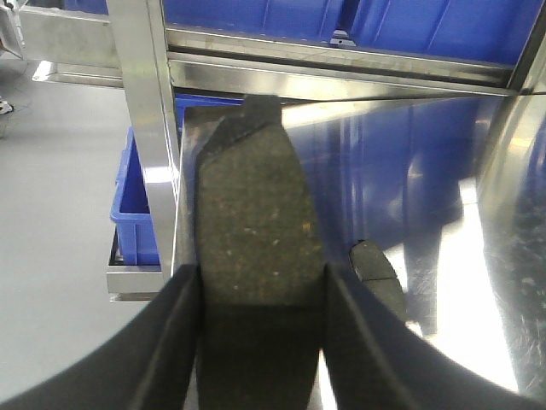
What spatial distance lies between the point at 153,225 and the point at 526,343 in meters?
0.589

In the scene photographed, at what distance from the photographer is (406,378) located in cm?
6.5

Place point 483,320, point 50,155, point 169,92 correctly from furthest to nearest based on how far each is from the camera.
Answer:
point 50,155
point 169,92
point 483,320

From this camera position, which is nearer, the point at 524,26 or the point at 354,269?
the point at 354,269

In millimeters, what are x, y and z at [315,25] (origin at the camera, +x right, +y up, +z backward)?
(90, 274, -717)

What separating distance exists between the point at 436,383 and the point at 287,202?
5.7 cm

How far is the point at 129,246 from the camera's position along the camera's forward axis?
888 millimetres

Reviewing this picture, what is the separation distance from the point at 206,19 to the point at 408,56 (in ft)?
1.086

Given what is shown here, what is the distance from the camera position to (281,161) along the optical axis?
0.115 m

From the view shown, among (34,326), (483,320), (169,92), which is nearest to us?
(483,320)

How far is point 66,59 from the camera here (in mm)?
600

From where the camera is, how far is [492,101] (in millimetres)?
667

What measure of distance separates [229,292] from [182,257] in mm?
308

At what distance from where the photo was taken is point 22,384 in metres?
1.093

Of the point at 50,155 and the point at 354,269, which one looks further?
the point at 50,155

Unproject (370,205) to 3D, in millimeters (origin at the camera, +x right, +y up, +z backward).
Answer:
(120, -21, -466)

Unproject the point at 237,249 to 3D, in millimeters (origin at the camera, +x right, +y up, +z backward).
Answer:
(-6, -16, -107)

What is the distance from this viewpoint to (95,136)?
6.635ft

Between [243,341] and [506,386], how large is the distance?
29.7cm

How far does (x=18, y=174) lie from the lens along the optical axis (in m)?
1.775

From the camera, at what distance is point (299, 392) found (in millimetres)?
121

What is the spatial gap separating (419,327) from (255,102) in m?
0.297
